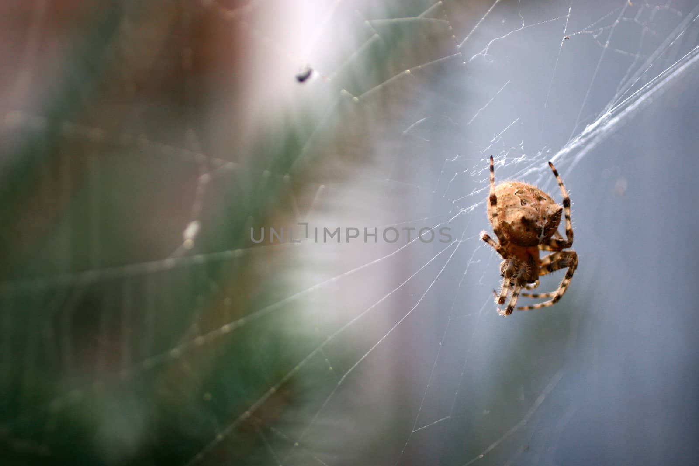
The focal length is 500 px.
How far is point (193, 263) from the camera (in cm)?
4.3
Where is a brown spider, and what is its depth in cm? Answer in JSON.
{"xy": [527, 237], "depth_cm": 7.8}
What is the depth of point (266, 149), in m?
0.047
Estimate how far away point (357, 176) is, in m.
0.054
